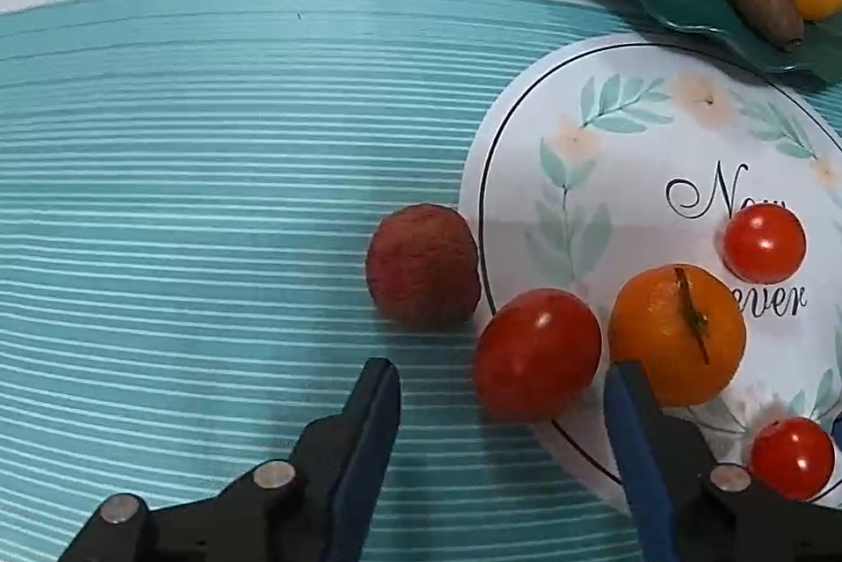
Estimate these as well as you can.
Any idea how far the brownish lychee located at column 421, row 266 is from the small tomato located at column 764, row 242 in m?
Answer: Approximately 0.108 meters.
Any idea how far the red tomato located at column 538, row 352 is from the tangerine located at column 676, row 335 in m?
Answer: Approximately 0.035 meters.
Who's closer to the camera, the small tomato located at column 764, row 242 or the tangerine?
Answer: The tangerine.
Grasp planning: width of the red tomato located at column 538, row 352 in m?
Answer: Approximately 0.032 meters.
